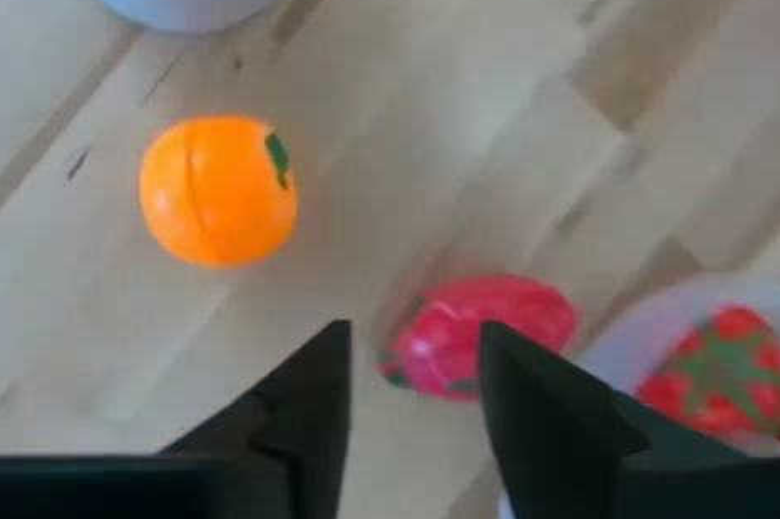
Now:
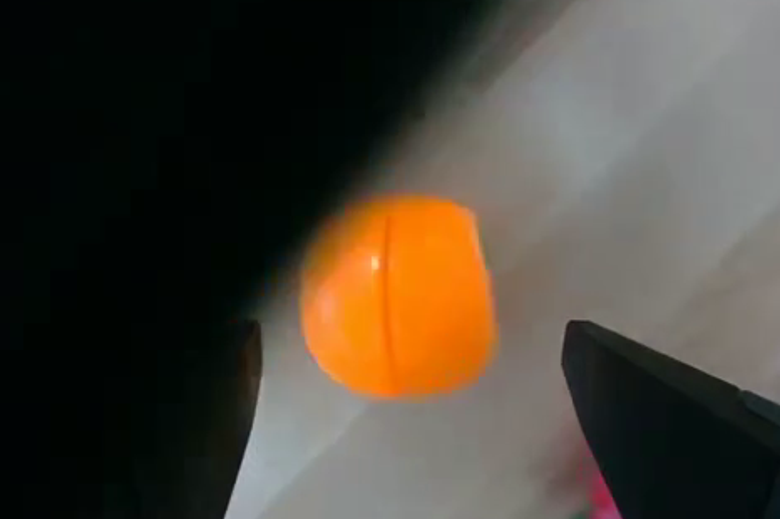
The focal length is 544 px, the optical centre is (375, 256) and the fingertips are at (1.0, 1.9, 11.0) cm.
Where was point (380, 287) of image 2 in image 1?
[187, 176]
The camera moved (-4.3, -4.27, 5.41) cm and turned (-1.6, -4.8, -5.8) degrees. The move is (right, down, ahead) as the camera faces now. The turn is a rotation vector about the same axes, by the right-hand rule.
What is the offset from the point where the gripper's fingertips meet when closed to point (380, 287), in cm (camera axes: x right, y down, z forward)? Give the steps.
Same point in image 1: (187, 176)
Lens distortion: small
With the camera's turn undone = (187, 176) rotated by (1.6, 4.8, 5.8) degrees = (245, 147)
Parallax in y = 147 - 287 = -140 px
Pixels from centre = 147 - 256 = -109 px
Depth = (focal length * move down - pixels from centre * move ahead) / parallax = (544 * (-4.27) - (-109) * 5.41) / (-140) = (-2322.88 - (-589.69)) / (-140) = -1733.19 / (-140) = 12.4 cm
Right of the camera = (x - centre x) * depth / focal length = (380 - 375) * 12.4 / 544 = 0.1 cm
Down from the camera = (y - centre y) * depth / focal length = (287 - 256) * 12.4 / 544 = 0.7 cm
From the fingertips = (right, down, depth) - fingertips = (0.1, 0.7, 12.4) - (1.0, 1.9, 11.0) = (-0.9, -1.2, 1.4) cm
Is that point where the fingertips would close? no
